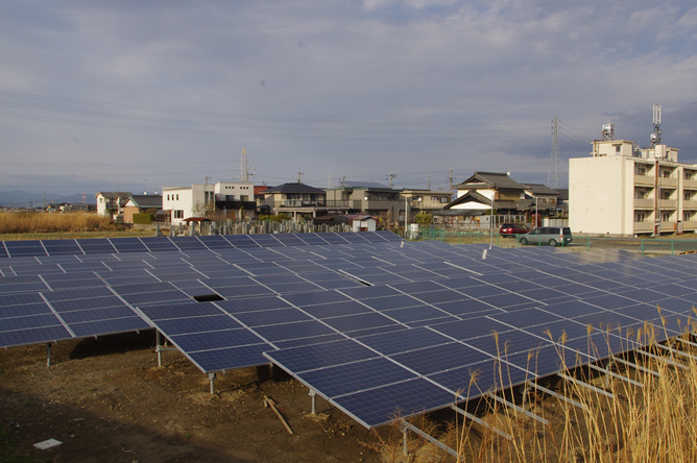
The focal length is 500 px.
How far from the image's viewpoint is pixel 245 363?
796 cm

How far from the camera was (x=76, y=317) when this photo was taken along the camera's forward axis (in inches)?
414

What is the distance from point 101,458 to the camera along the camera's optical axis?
6675mm

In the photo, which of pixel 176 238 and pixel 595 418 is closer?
pixel 595 418

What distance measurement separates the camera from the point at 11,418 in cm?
787

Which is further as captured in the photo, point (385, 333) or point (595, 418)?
point (385, 333)

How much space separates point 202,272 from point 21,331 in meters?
5.12

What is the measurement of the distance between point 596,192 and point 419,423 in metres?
51.1

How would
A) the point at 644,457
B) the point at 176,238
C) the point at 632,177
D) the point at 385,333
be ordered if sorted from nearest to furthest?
the point at 644,457, the point at 385,333, the point at 176,238, the point at 632,177

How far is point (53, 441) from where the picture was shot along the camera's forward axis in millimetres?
7091

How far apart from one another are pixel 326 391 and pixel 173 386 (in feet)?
13.1

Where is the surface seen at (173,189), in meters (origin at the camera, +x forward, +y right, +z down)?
(65.96, -22.59, -5.47)

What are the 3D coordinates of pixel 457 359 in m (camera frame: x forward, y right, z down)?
(7.93, 1.74, 2.03)

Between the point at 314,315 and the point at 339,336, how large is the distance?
137 cm

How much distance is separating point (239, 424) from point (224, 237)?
13.7 m

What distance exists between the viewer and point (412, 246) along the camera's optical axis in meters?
22.2

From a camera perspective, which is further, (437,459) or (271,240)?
(271,240)

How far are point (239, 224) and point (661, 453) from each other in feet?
102

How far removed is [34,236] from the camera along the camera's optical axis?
40.0 meters

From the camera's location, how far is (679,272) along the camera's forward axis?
17465 mm

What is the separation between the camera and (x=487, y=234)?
1793 inches

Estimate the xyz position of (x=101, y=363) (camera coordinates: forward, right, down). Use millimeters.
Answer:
(10587, -5072, 2719)

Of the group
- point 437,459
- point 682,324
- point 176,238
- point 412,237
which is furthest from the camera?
point 412,237
